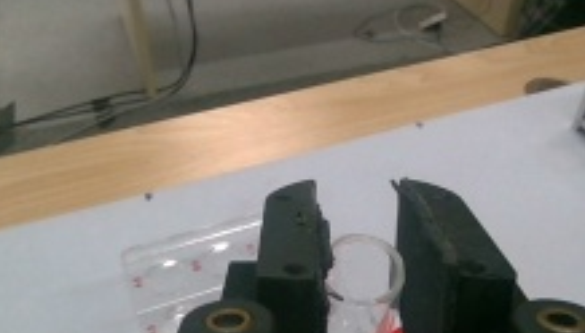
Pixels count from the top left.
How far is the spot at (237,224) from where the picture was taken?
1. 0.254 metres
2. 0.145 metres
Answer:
1
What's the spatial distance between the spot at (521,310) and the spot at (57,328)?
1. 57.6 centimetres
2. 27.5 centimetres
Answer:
2
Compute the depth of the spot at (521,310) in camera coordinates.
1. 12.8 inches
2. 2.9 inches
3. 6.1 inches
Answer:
2
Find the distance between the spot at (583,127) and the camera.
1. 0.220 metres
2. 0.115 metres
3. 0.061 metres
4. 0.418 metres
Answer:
4
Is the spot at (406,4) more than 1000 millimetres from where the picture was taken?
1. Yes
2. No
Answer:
1
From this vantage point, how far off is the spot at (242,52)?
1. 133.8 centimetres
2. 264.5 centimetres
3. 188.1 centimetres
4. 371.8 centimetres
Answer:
3
